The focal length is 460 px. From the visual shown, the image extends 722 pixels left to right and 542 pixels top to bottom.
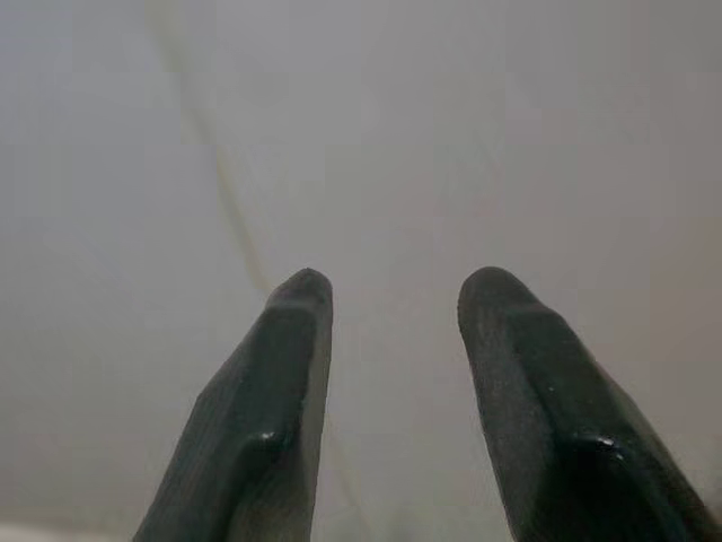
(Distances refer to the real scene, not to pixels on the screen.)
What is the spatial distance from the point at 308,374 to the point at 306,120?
17.2 centimetres

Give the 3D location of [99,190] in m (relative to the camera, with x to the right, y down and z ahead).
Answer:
(-0.149, -0.043, 0.263)

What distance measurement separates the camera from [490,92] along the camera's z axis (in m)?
0.191

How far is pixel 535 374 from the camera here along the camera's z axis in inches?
2.49

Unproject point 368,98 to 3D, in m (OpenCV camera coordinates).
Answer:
(0.004, -0.074, 0.203)

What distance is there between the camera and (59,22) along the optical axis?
208mm

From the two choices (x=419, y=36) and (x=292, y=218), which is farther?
(x=292, y=218)

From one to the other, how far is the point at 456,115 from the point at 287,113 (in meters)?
0.077

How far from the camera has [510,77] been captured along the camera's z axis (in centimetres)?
18.6

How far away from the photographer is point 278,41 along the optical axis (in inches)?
7.69

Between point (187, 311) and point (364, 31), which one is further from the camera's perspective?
point (187, 311)

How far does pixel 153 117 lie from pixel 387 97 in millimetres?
119

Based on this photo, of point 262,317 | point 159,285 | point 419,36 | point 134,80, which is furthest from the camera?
point 159,285

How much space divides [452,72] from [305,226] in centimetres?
10.8

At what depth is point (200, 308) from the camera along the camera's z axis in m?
0.305

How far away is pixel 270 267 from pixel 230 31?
0.415 ft

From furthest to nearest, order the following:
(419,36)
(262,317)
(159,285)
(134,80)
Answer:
1. (159,285)
2. (134,80)
3. (419,36)
4. (262,317)

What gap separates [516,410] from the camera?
0.222ft

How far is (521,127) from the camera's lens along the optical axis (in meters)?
0.197

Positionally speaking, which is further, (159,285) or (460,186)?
(159,285)

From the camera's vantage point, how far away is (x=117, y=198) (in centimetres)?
26.5

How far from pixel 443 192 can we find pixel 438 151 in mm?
21

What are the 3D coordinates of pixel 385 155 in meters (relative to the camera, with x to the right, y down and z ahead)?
(0.012, -0.052, 0.217)
